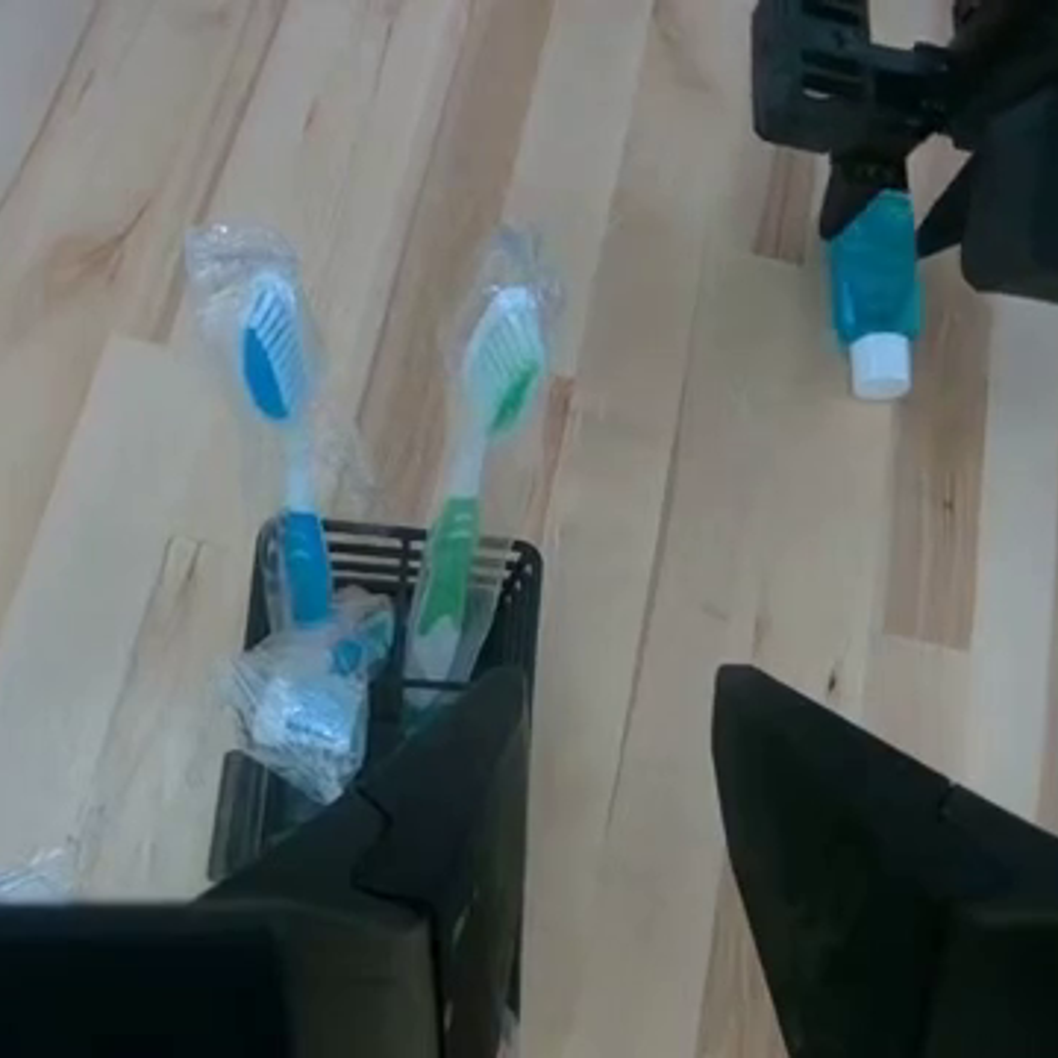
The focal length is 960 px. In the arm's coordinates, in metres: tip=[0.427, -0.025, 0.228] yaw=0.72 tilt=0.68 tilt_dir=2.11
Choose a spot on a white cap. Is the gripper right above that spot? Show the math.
White cap: pixel (880, 351)
Going straight down, the gripper lands at: (483, 803)
Offset right in the image ≈ 0.146 m
Offset up in the image ≈ 0.165 m
Image right, in the arm's axes = (cos(yaw), sin(yaw)) = (cos(0.72), sin(0.72)) = (0.752, 0.659)
Image up, in the arm's axes = (-sin(yaw), cos(yaw)) = (-0.659, 0.752)
Move = offset right × image right + offset up × image up = 0.146 × (0.752, 0.659) + 0.165 × (-0.659, 0.752) = (0.001, 0.220) m
New position = tip + move = (0.427, -0.025) + (0.001, 0.220) = (0.428, 0.195) m
Length of the move = √(0.001² + 0.220²) = 0.220 m
Lined up (within 0.02 m)? 0.220 ≥ 0.02, so no
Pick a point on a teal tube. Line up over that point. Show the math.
Teal tube: pixel (874, 248)
Going straight down, the gripper lands at: (483, 803)
Offset right in the image ≈ 0.145 m
Offset up in the image ≈ 0.207 m
Image right, in the arm's axes = (cos(yaw), sin(yaw)) = (cos(0.72), sin(0.72)) = (0.752, 0.659)
Image up, in the arm's axes = (-sin(yaw), cos(yaw)) = (-0.659, 0.752)
Move = offset right × image right + offset up × image up = 0.145 × (0.752, 0.659) + 0.207 × (-0.659, 0.752) = (-0.027, 0.251) m
New position = tip + move = (0.427, -0.025) + (-0.027, 0.251) = (0.400, 0.226) m
Length of the move = √((-0.027)² + 0.251²) = 0.252 m
Lined up to begin with (within 0.02 m)? 0.252 ≥ 0.02, so no
